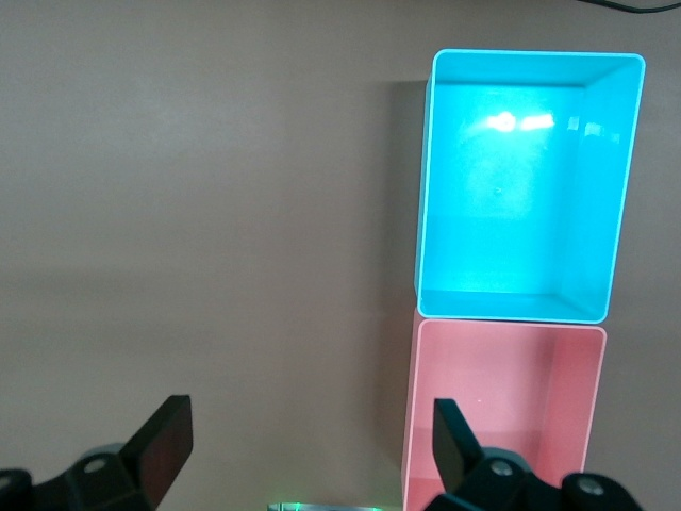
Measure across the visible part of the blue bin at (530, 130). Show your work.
True span ≈ 32.3 cm
Edges: (520, 320), (537, 52)
Apparent span = √((537 − 520)² + (320 − 52)²) = 269 px
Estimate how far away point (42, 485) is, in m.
0.11
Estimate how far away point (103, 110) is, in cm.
58.6
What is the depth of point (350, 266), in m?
0.61
